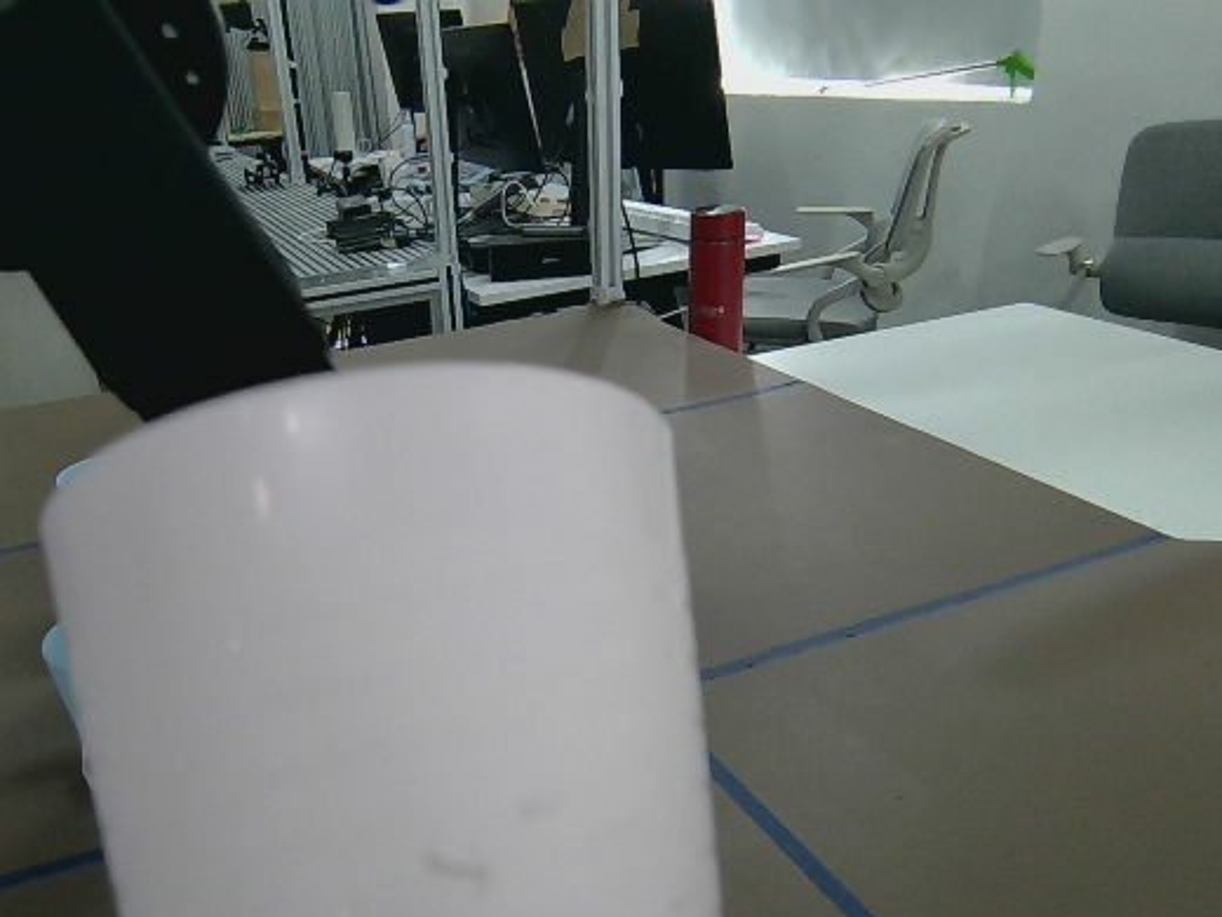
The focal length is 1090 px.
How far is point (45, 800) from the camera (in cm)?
56.3
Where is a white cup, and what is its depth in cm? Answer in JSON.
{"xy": [377, 617], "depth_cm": 12.3}
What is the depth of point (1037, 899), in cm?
45.2
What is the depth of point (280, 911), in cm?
12.7
